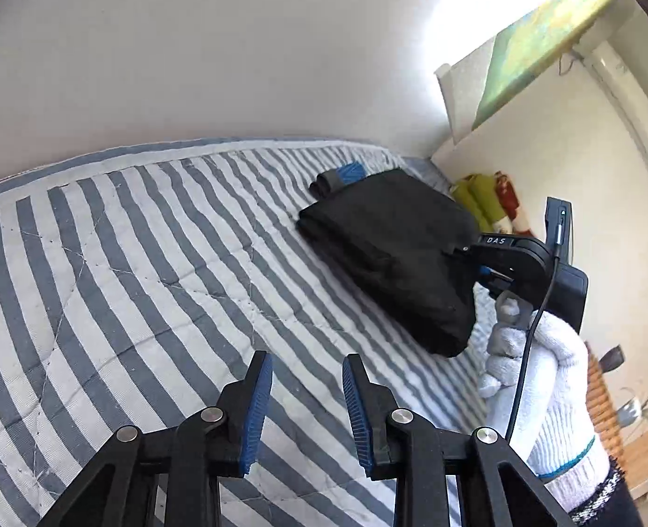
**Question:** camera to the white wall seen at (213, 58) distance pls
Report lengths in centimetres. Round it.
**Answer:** 16 centimetres

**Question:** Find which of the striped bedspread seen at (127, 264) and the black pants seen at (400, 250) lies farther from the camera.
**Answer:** the black pants

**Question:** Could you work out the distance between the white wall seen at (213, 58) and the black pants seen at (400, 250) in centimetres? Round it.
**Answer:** 22 centimetres

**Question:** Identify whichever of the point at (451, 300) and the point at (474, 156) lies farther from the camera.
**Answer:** the point at (474, 156)

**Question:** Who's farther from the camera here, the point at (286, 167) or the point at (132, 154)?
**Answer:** the point at (286, 167)

